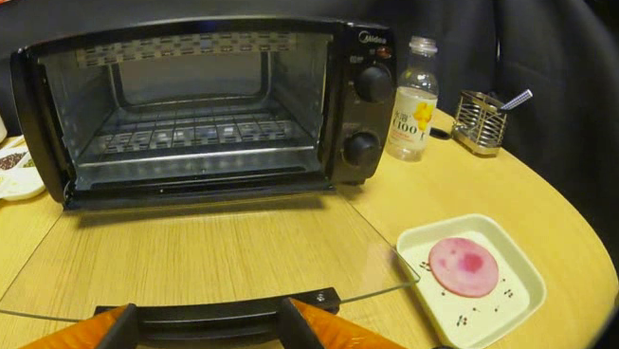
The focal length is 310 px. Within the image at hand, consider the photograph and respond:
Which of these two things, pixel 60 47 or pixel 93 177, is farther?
pixel 93 177

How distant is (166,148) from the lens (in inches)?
10.60

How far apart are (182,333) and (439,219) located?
0.857 ft

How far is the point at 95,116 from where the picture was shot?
0.25 m

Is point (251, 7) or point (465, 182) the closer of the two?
point (465, 182)

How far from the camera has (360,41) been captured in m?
0.22

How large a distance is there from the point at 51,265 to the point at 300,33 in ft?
0.94

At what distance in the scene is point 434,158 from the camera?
1.343 ft

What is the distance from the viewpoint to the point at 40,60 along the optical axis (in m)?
0.14

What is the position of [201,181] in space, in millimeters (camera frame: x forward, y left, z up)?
(244, 91, -7)

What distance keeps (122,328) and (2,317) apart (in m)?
0.14

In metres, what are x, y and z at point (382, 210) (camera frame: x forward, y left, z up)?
(0.294, -0.074, -0.038)

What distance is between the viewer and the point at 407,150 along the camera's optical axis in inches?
15.03

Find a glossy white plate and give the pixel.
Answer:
(503, 308)

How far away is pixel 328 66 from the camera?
0.23m

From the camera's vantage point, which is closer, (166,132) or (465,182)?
(166,132)

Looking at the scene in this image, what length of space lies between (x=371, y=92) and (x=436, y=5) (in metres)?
0.64

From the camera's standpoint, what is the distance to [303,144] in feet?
0.94
